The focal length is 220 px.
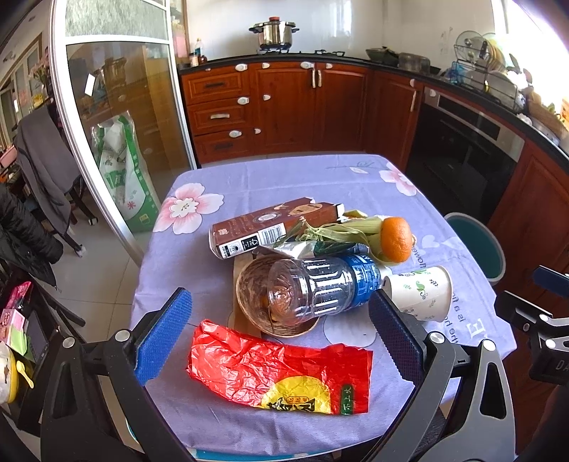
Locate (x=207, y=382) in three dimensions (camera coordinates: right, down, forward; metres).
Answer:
(-0.065, 0.139, 0.157)

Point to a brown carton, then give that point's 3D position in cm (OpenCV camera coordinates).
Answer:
[263,227], at (-1.8, -0.4, 28.1)

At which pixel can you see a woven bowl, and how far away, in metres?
(253,295), 0.255 metres

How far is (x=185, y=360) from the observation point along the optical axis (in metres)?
0.212

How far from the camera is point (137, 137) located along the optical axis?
2.819ft

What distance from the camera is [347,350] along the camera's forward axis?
0.200 metres

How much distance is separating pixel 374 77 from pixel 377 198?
1239mm

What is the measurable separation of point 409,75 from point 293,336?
4.175 feet

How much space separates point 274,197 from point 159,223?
0.779ft

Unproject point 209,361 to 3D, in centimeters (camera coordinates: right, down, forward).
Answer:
(-6.6, 12.6, 17.7)

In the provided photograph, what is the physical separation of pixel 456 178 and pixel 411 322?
97.6cm

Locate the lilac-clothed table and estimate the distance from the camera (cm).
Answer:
[285,178], 48.5 cm

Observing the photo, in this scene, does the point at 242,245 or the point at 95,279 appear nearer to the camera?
the point at 242,245

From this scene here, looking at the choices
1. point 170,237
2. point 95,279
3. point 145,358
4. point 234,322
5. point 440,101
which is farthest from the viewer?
point 95,279

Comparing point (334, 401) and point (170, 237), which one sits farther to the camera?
point (170, 237)

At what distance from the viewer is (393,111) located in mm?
1023

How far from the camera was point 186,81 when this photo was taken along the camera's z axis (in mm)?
1022

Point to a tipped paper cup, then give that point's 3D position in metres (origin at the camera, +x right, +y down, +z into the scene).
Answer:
[423, 291], at (0.168, 0.070, 0.204)

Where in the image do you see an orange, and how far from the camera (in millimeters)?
(395, 238), 239 millimeters

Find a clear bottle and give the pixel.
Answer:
(320,288)

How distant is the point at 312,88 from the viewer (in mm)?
1164

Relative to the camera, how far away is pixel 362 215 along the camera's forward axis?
1.073 ft

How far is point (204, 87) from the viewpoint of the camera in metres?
1.075
